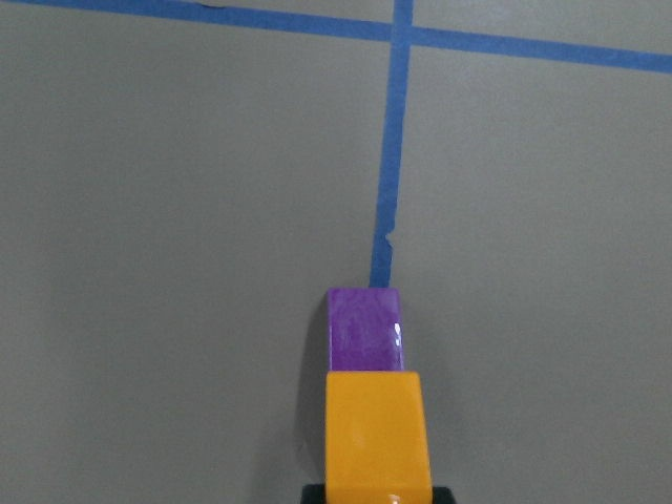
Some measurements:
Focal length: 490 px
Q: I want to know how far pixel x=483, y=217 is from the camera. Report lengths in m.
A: around 0.237m
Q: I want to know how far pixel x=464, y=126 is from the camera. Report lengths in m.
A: around 0.241m
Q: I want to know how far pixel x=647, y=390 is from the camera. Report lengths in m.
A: around 0.231m
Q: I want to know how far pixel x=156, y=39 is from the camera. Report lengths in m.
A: around 0.239m
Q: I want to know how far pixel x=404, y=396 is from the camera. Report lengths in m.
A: around 0.149m
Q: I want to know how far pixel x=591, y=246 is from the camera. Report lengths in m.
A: around 0.238m
